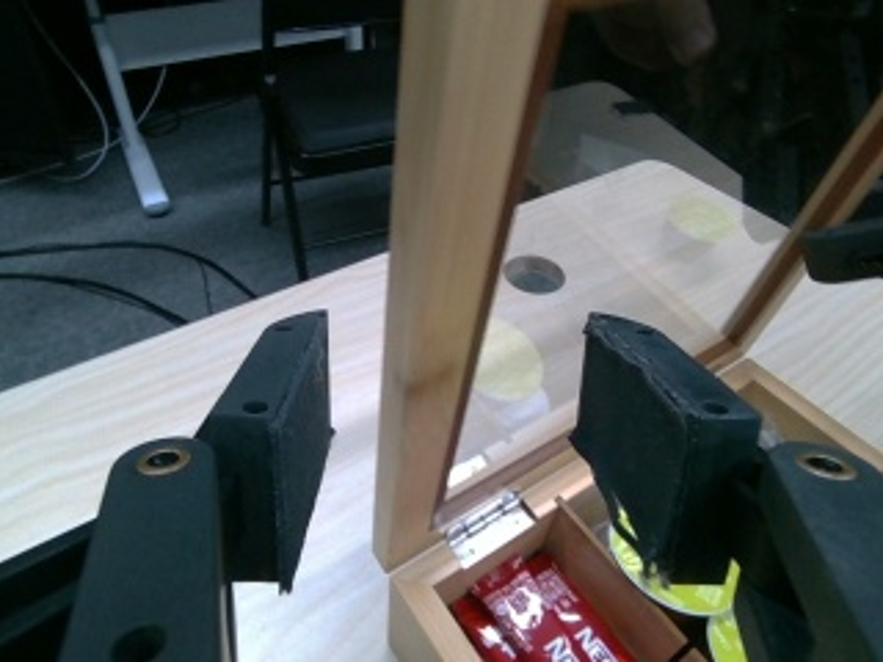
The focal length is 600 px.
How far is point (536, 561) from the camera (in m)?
0.272
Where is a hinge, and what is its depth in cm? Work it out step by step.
Pixel: (500, 517)
Edges: (454, 550), (523, 504)
Size in the image = √((523 - 454)² + (550 - 504)²) = 83 px
Real size ≈ 3.6 cm
Depth = focal length · real size / size in the image = 600 · 3.6 / 83 = 26.0 cm
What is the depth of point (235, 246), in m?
1.552
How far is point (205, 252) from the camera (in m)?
1.529
